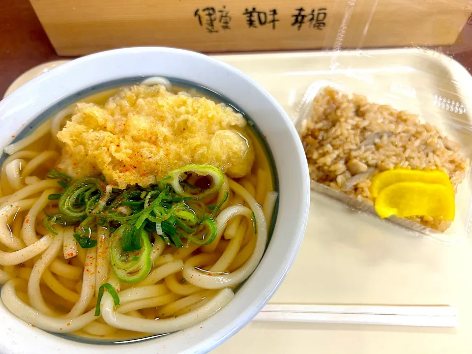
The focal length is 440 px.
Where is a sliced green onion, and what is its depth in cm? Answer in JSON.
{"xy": [199, 172], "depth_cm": 24.7}
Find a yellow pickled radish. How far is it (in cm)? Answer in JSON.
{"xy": [415, 200], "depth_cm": 28.6}
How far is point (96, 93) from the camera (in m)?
0.276
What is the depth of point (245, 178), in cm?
27.0
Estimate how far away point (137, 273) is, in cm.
23.4
